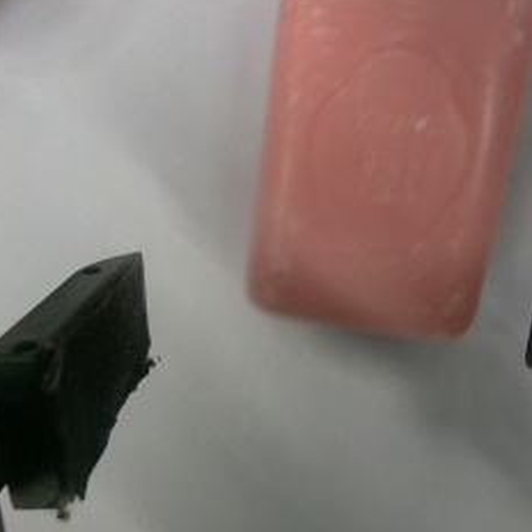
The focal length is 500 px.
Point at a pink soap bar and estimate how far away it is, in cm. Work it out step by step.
Pixel: (404, 60)
Edges: (267, 138), (506, 166)
Apparent size = sqrt((506 - 267)^2 + (166 - 138)^2) = 241 px
Physical size: about 5.0 cm
Depth = focal length * physical size / apparent size = 500 * 5.0 / 241 = 10.4 cm
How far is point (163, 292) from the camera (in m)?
0.142
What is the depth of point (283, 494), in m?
0.154
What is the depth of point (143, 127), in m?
0.132
